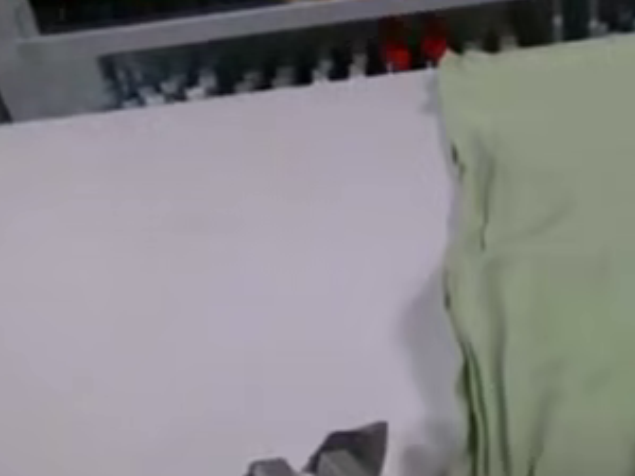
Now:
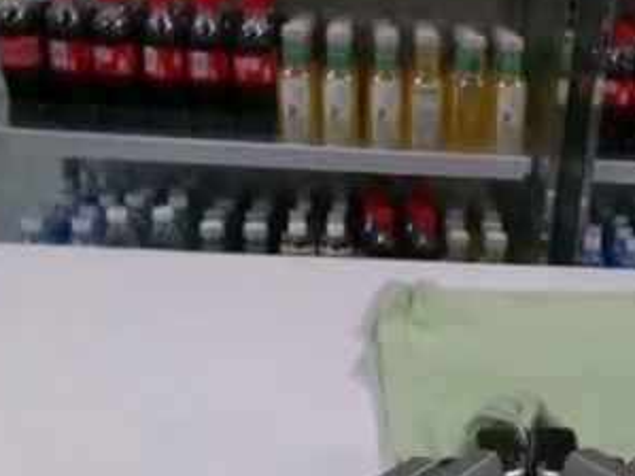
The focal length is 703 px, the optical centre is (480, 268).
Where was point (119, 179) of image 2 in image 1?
[154, 71]
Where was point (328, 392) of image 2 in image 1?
[318, 187]
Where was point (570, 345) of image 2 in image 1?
[530, 121]
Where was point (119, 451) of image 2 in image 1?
[157, 249]
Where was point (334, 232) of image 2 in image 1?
hidden
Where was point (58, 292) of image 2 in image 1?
[96, 151]
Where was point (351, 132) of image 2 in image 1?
out of view
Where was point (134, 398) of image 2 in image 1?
[165, 214]
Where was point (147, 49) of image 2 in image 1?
out of view
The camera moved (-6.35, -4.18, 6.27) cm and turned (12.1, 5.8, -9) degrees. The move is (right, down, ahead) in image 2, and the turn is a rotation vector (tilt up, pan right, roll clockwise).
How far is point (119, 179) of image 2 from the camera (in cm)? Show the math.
Match in image 1: (154, 71)
Lens distortion: small
Corrected for the turn = (154, 71) rotated by (-12.1, -5.8, 9) degrees = (104, 164)
Disparity in x = 104 − 119 = -15 px
Pixels from centre = 104 − 480 = -376 px
Depth = (focal length × move right − pixels from centre × move ahead) / disparity = (703 × (-6.35) − (-376) × 6.27) / (-15) = (-4464.05 − (-2357.52)) / (-15) = -2106.53 / (-15) = 140.4 cm
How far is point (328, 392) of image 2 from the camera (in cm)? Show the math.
Match in image 1: (318, 187)
Lens distortion: small
Corrected for the turn = (318, 187) rotated by (-12.1, -5.8, 9) degrees = (246, 305)
Disparity in y = 305 − 392 = -87 px
Pixels from centre = 305 − 268 = 37 px
Depth = (focal length × move down − pixels from centre × move ahead) / disparity = (703 × (-4.18) − 37 × 6.27) / (-87) = (-2938.54 − 231.99) / (-87) = -3170.53 / (-87) = 36.4 cm
